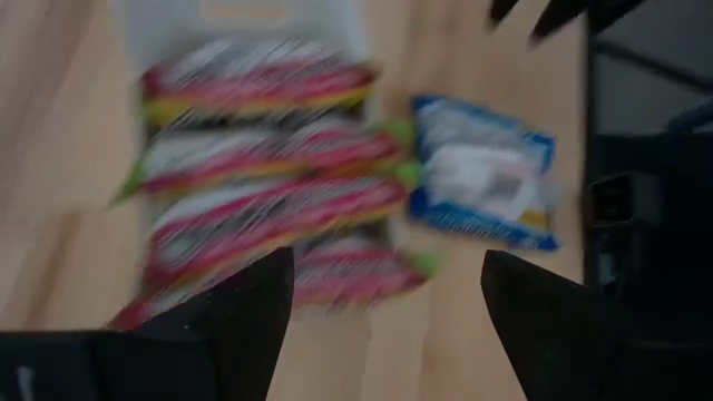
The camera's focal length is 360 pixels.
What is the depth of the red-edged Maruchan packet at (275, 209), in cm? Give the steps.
Real size ≈ 11.3 cm
Opposite edges: (149, 250), (380, 176)
Size in the image = √((380 - 149)² + (250 - 176)²) = 243 px
Depth = focal length · real size / size in the image = 360 · 11.3 / 243 = 16.7 cm
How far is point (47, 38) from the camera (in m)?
0.254
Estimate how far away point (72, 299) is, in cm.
23.0
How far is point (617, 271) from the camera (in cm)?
32.2
